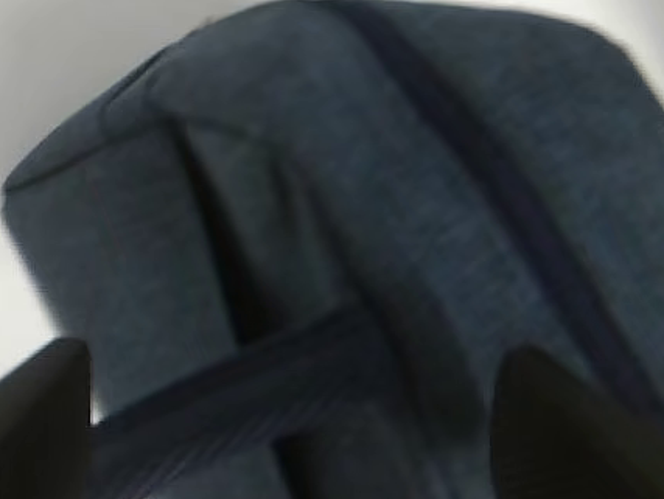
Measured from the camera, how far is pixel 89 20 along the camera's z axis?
0.298 m

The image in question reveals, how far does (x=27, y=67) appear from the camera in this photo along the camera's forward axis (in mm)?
290

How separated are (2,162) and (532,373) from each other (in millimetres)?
242

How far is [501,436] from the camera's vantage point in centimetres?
12.0

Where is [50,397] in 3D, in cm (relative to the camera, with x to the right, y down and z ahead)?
(-3.7, 1.9, 9.9)

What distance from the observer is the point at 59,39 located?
0.294 metres

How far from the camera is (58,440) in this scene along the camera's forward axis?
0.103 m

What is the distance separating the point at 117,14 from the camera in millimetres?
303

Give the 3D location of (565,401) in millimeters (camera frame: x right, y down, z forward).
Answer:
(30, 19, 102)

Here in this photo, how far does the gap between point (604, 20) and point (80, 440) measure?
0.400 meters

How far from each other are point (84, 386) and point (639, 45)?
0.413m

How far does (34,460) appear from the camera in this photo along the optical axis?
0.095 meters

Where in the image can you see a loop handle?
(240, 400)

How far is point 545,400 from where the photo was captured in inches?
4.12

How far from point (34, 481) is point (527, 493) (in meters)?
0.066
